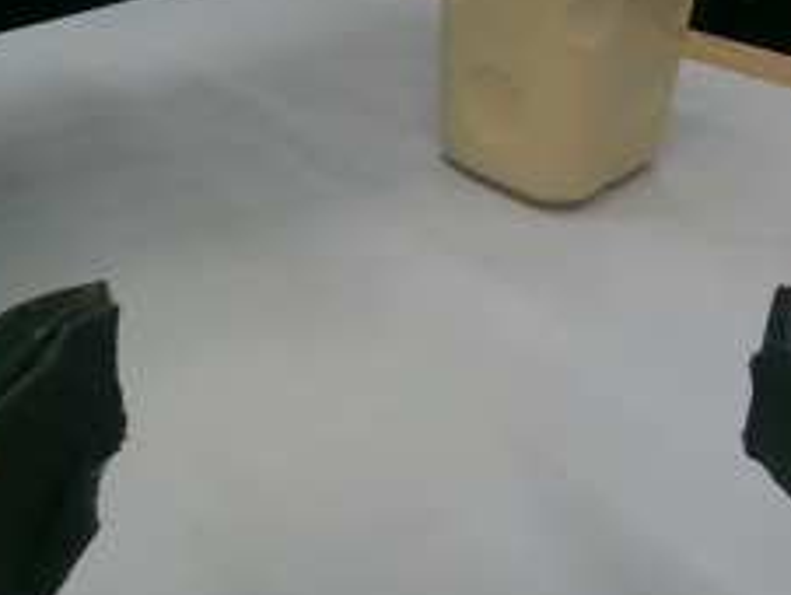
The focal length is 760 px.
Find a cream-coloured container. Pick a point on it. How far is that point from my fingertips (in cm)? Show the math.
Where the fingertips would meet: at (415, 327), depth ≈ 11.2 cm
Cream-coloured container: at (565, 8), depth ≈ 26.8 cm
Ahead = object depth − fingertip depth = 26.8 − 11.2 = 15.6 cm
Right of the fingertips ≈ 6.5 cm
Down from the fingertips ≈ -10.3 cm
Distance = √(ahead² + right² + down²) = √(15.6² + 6.5² + (-10.3)²) = 19.8 cm
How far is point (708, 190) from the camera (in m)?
0.33
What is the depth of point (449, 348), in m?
0.26
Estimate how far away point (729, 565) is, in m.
0.19
